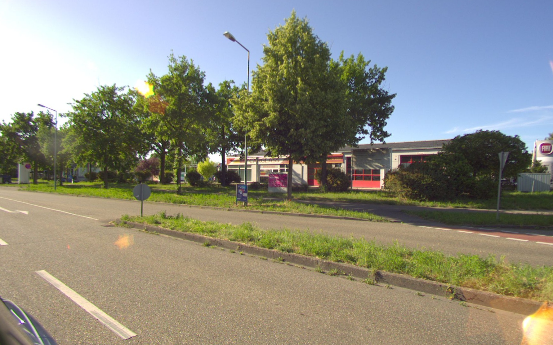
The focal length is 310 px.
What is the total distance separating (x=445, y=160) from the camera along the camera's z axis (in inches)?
806

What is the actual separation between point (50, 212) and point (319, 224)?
11.9 meters

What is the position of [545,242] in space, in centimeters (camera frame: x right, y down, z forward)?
(736, 186, 849)

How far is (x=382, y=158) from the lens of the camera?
23.3m

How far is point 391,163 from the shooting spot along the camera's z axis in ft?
75.1

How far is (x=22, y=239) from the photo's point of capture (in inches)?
302

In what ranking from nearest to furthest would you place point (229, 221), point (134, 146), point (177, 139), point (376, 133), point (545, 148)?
point (229, 221) → point (177, 139) → point (376, 133) → point (134, 146) → point (545, 148)

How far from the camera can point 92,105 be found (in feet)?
91.3

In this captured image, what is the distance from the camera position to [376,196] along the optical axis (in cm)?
2122

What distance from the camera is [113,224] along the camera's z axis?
34.6 feet

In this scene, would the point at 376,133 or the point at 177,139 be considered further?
the point at 376,133

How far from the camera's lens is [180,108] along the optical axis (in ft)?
65.6

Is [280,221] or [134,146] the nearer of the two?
[280,221]

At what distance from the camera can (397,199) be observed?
63.3ft

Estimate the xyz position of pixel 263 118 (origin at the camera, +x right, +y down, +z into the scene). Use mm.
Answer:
(-632, -2556, 14928)

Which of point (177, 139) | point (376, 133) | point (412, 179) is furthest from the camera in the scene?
point (376, 133)

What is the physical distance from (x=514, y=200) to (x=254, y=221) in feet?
53.4

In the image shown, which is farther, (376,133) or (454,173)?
(376,133)

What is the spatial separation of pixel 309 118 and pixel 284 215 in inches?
175

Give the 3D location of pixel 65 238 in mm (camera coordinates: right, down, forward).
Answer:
(-5362, 1633, 7884)

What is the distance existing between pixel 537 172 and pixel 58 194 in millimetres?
53207

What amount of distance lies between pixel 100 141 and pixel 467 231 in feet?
89.3

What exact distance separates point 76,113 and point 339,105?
26.7 meters
